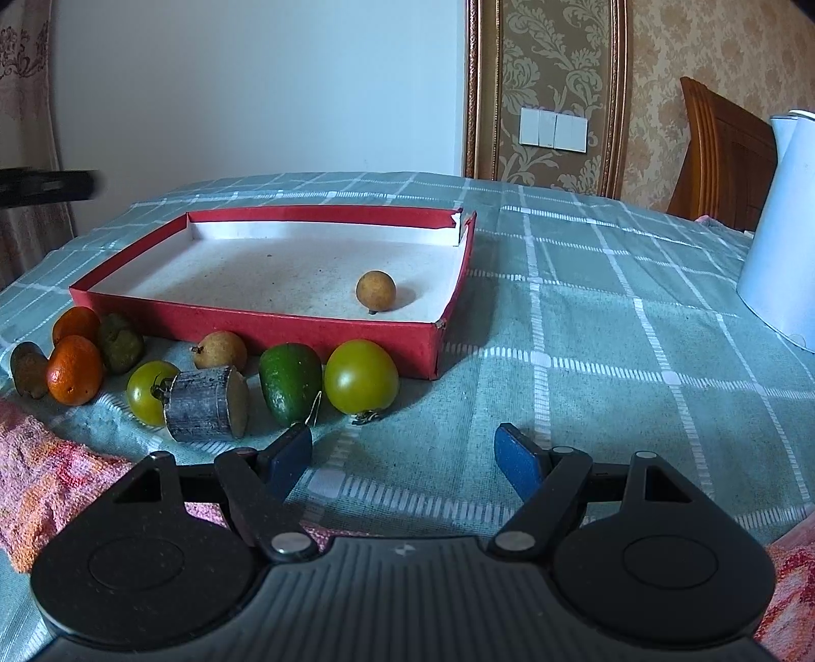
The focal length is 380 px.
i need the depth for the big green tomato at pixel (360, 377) 0.162 metres
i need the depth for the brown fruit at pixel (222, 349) 0.184 metres
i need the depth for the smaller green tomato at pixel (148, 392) 0.150 metres
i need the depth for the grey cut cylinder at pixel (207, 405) 0.143 metres
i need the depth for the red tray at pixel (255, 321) 0.192 metres
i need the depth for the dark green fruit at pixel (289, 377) 0.163 metres
